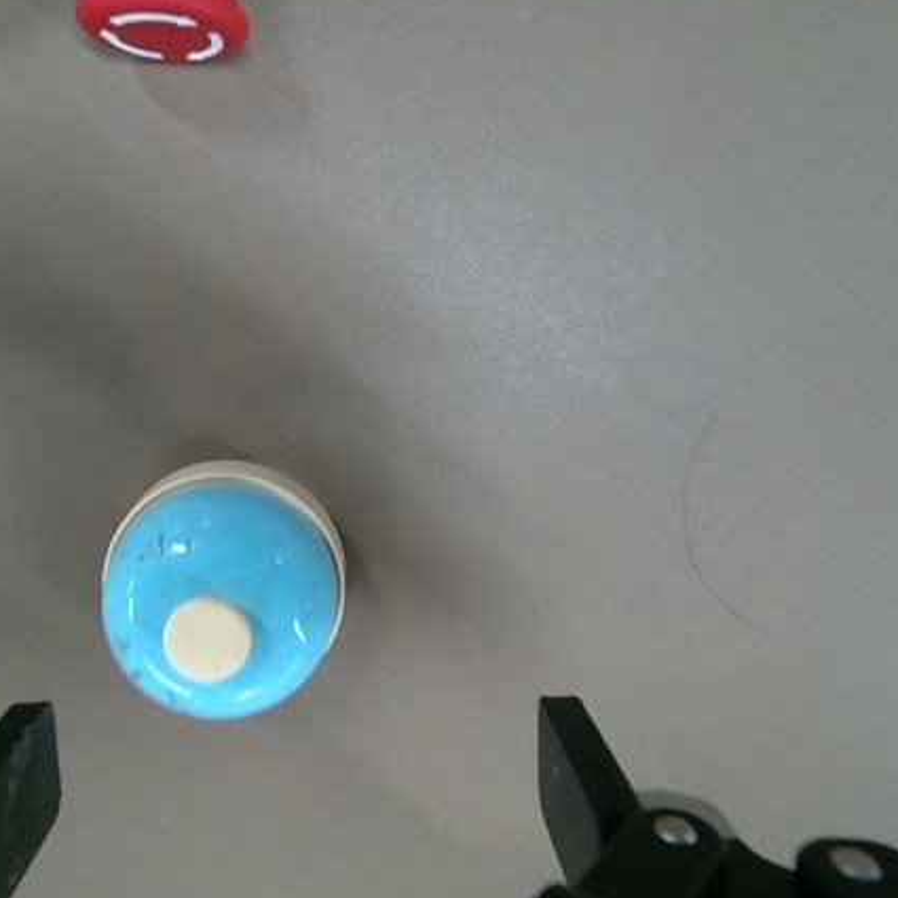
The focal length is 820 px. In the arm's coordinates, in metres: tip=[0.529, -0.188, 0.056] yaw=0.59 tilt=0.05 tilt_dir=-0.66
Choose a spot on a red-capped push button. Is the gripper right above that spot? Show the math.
Red-capped push button: pixel (157, 1)
Spot straight below the gripper: (302, 646)
Error right in the image ≈ -0.028 m
Error up in the image ≈ 0.144 m
Image right, in the arm's axes = (cos(yaw), sin(yaw)) = (cos(0.59), sin(0.59)) = (0.831, 0.556)
Image up, in the arm's axes = (-sin(yaw), cos(yaw)) = (-0.556, 0.831)
Move = error right × image right + error up × image up = -0.028 × (0.831, 0.556) + 0.144 × (-0.556, 0.831) = (-0.103, 0.104) m
Target = tip + move = (0.529, -0.188) + (-0.103, 0.104) = (0.426, -0.084) m
Length of the move = √((-0.103)² + 0.104²) = 0.146 m
Lined up (within 0.02 m)? 0.146 ≥ 0.02, so no
